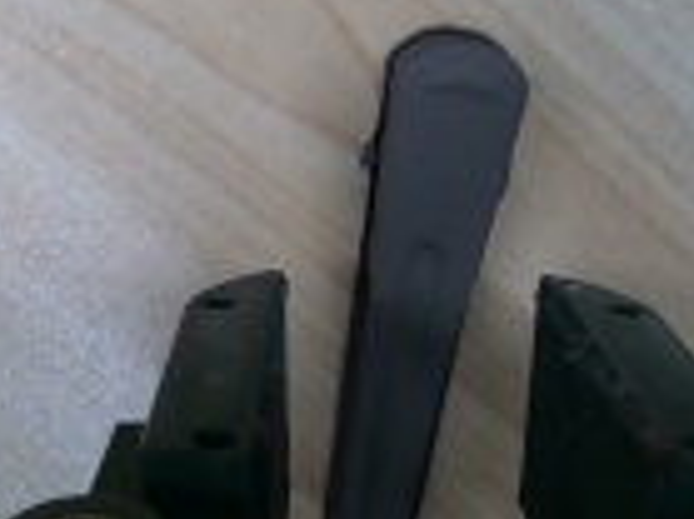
the camera and the spot at (72,446) more than 23cm apart? Return a boolean.

False

In this photo, does the slim dark tapered clip at pixel (426,232) lie less than 4cm from the point the shot was taken from? Return a boolean.

False

Give an estimate of the distance between the spot at (616,286) and the slim dark tapered clip at pixel (426,232).

2.3cm

Estimate, in the real 3D scene, the distance from the spot at (566,266) to the spot at (2,496).

6.6cm

Let me know the depth of the spot at (142,391).

11.5cm

